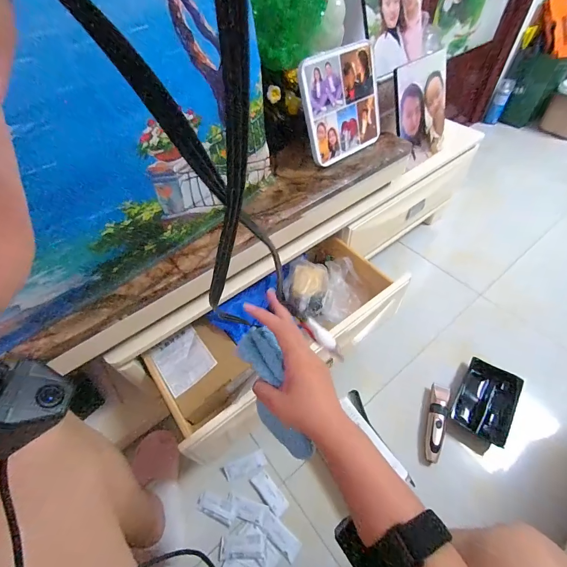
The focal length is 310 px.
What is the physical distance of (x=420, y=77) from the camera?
751 millimetres

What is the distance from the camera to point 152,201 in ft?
1.49

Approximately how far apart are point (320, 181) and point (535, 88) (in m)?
1.53

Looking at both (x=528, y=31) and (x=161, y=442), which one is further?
(x=528, y=31)

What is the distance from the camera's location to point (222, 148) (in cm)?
50.4

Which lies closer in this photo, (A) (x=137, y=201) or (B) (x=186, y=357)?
(A) (x=137, y=201)

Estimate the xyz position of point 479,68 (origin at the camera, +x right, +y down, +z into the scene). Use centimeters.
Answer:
(88.9, -97.2, 139.5)

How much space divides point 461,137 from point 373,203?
15.24 inches

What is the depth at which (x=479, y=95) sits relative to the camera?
147.6 cm

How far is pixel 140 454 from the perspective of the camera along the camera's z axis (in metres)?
0.69

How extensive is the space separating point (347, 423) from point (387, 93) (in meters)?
0.83

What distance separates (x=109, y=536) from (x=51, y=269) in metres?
0.34

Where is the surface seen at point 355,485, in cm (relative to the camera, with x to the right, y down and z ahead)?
(6.4, 17.8, 27.0)

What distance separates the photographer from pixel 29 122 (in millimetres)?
299

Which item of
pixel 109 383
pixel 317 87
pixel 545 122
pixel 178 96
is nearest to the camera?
pixel 178 96

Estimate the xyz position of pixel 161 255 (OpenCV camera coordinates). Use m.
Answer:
(-0.210, -0.047, 0.531)

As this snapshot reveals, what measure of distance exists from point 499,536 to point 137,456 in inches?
26.83

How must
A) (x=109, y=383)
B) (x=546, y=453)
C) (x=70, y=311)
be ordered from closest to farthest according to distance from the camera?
(x=70, y=311) < (x=109, y=383) < (x=546, y=453)

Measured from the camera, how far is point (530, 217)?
116.5 centimetres

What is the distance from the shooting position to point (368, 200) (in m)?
0.77

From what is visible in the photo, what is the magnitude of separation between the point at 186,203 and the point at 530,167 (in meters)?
1.55

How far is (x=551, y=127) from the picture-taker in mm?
1491

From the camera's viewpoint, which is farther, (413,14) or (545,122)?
(545,122)
